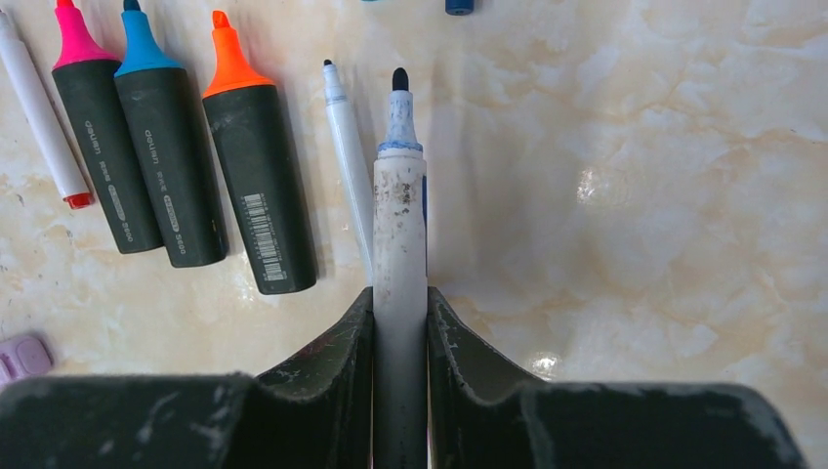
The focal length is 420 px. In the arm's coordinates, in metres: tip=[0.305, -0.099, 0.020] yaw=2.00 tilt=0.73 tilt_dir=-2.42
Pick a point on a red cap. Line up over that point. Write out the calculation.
Red cap: at (78, 200)
Where the gripper would land: (408, 289)
Offset right in the image ~ -0.146 m
Offset up in the image ~ 0.029 m
Image right, in the arm's axes = (cos(yaw), sin(yaw)) = (cos(2.00), sin(2.00)) = (-0.416, 0.909)
Image up, in the arm's axes = (-sin(yaw), cos(yaw)) = (-0.909, -0.416)
Move = offset right * image right + offset up * image up = -0.146 * (-0.416, 0.909) + 0.029 * (-0.909, -0.416) = (0.034, -0.145) m
Goal = tip + move = (0.305, -0.099) + (0.034, -0.145) = (0.339, -0.244) m
Length of the move = sqrt(0.034**2 + (-0.145)**2) = 0.149 m
Lined up to begin with (within 0.02 m)? 0.149 >= 0.02, so no
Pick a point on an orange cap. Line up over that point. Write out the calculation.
Orange cap: at (236, 75)
Where the gripper would land: (408, 289)
Offset right in the image ~ -0.056 m
Offset up in the image ~ 0.075 m
Image right, in the arm's axes = (cos(yaw), sin(yaw)) = (cos(2.00), sin(2.00)) = (-0.416, 0.909)
Image up, in the arm's axes = (-sin(yaw), cos(yaw)) = (-0.909, -0.416)
Move = offset right * image right + offset up * image up = -0.056 * (-0.416, 0.909) + 0.075 * (-0.909, -0.416) = (-0.045, -0.082) m
Goal = tip + move = (0.305, -0.099) + (-0.045, -0.082) = (0.260, -0.181) m
Length of the move = sqrt((-0.045)**2 + (-0.082)**2) = 0.094 m
Lined up to begin with (within 0.02 m)? 0.094 >= 0.02, so no
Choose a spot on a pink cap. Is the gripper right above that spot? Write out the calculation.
Pink cap: at (81, 49)
Where the gripper would land: (408, 289)
Offset right in the image ~ -0.123 m
Offset up in the image ~ 0.088 m
Image right, in the arm's axes = (cos(yaw), sin(yaw)) = (cos(2.00), sin(2.00)) = (-0.416, 0.909)
Image up, in the arm's axes = (-sin(yaw), cos(yaw)) = (-0.909, -0.416)
Move = offset right * image right + offset up * image up = -0.123 * (-0.416, 0.909) + 0.088 * (-0.909, -0.416) = (-0.029, -0.148) m
Goal = tip + move = (0.305, -0.099) + (-0.029, -0.148) = (0.276, -0.247) m
Length of the move = sqrt((-0.029)**2 + (-0.148)**2) = 0.151 m
Lined up (within 0.02 m)? 0.151 >= 0.02, so no
